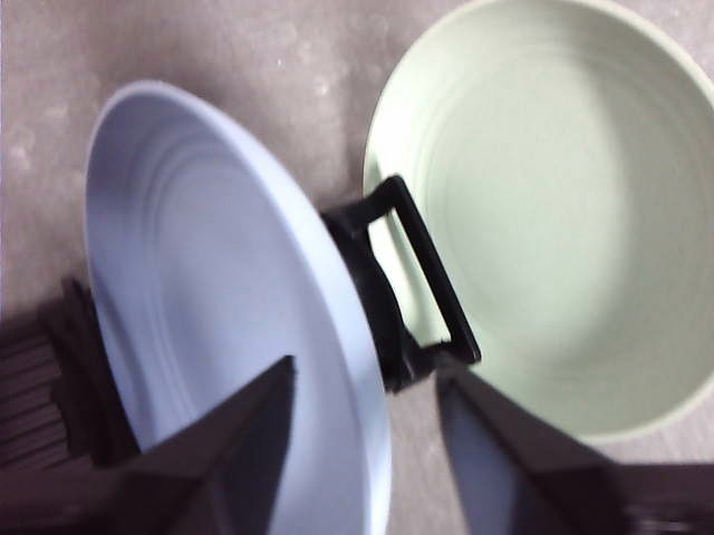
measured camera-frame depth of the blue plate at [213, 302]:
0.214 m.
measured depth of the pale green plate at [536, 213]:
0.244 m.
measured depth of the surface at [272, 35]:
0.346 m.
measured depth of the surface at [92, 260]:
0.234 m.
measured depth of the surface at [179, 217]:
0.209 m.
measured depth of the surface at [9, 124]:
0.290 m.
